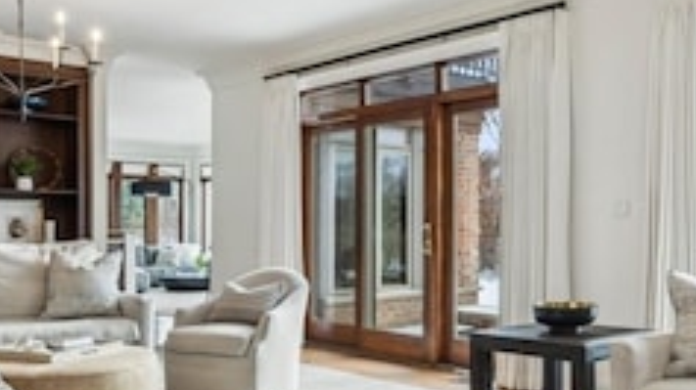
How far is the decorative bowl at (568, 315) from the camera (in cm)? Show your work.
Edges: (533, 317), (595, 317)
True size: about 28.9 cm
Size in pixels = 595 - 533 = 62 px
Focal length: about 840 px
Depth = focal length * true size / size in pixels = 840 * 28.9 / 62 = 391.5 cm
